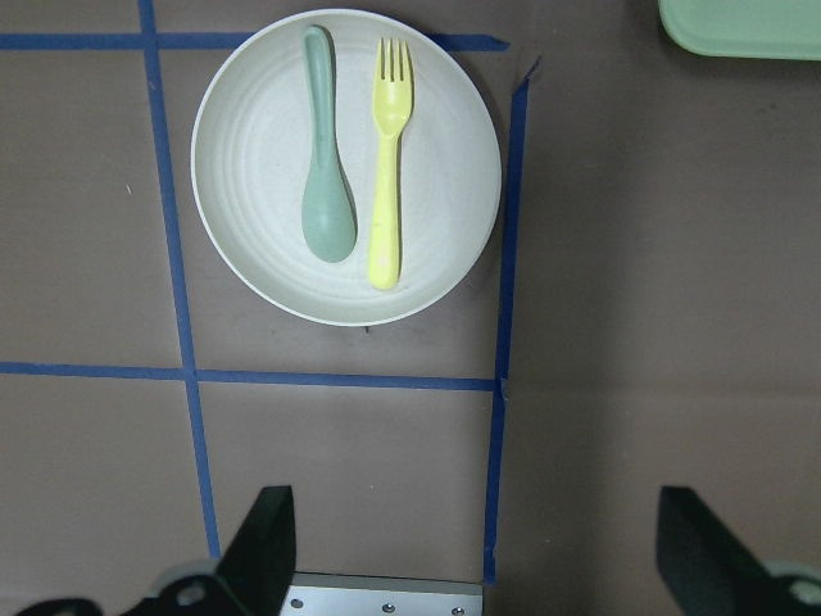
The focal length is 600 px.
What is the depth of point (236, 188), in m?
0.411
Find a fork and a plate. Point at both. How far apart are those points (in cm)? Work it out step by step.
Fork: at (394, 73), depth ≈ 38.1 cm
Plate: at (252, 127), depth ≈ 40.0 cm
Gap across the image ≈ 10.0 cm
Depth gap = 40.0 − 38.1 = 1.9 cm
Straight-line distance = √(gap across the image² + depth gap²) = √(10.0² + 1.9²) = 10.2 cm
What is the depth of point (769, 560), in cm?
50.4
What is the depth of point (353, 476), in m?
0.497
